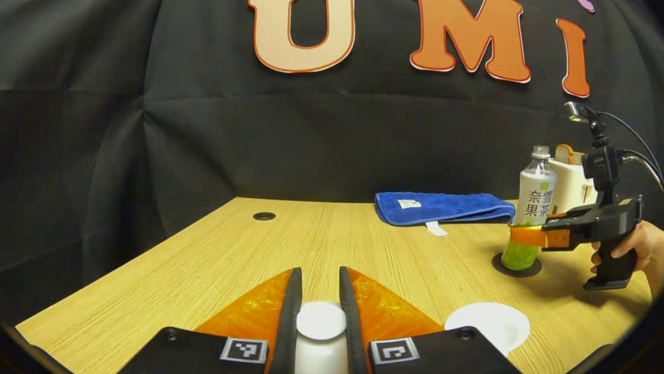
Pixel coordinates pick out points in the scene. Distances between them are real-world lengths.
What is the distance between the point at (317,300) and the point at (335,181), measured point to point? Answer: 17.4 in
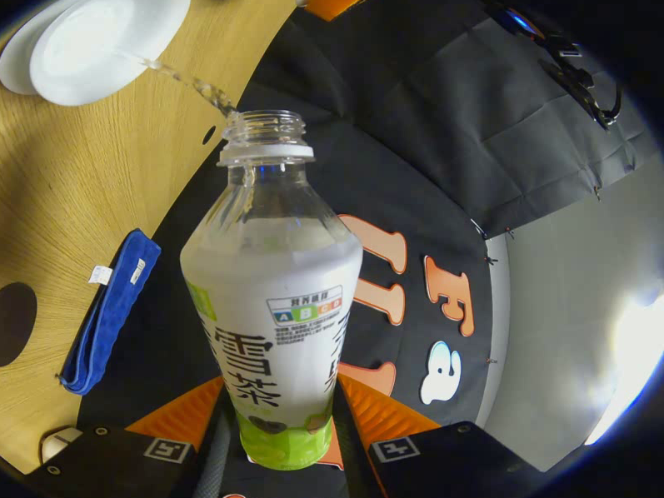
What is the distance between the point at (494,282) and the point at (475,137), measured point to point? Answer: 39.6 in
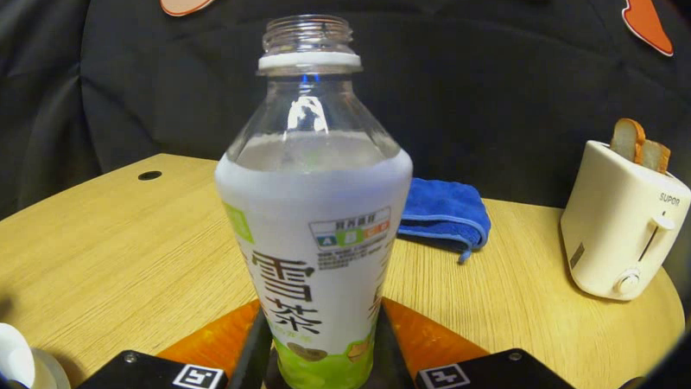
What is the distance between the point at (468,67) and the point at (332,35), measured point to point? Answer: 12.2 in
